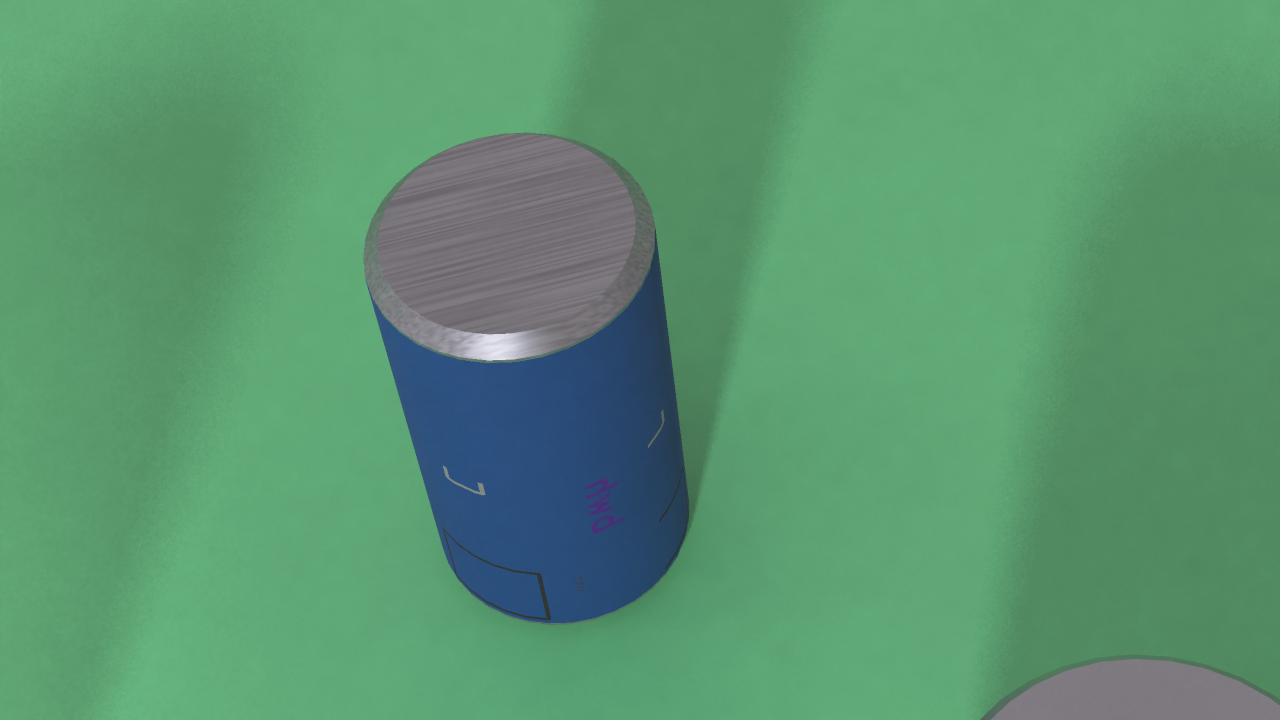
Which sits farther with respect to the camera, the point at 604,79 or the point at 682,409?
the point at 604,79

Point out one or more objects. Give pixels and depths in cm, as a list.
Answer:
- can (534,372): 50.2 cm

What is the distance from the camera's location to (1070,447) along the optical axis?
2.010 feet

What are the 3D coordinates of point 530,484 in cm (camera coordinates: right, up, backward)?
(-2.6, -2.9, -53.7)

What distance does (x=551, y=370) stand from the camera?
19.80 inches

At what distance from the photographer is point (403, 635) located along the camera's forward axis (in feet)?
1.954

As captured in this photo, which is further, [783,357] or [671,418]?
[783,357]

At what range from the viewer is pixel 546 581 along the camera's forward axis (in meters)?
0.572

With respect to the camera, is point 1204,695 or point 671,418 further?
point 671,418

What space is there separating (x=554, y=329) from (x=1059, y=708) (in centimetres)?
14.9

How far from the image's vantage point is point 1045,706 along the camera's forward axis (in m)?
0.401

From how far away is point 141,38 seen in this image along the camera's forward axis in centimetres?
73.5

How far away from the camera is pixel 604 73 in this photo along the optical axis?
70.9cm

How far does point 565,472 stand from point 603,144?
18.1 centimetres

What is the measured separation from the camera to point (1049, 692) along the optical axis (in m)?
0.402

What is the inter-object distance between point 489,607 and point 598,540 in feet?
0.156

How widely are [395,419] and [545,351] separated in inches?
5.83

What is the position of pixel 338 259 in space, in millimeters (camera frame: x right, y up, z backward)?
(-88, 29, -673)
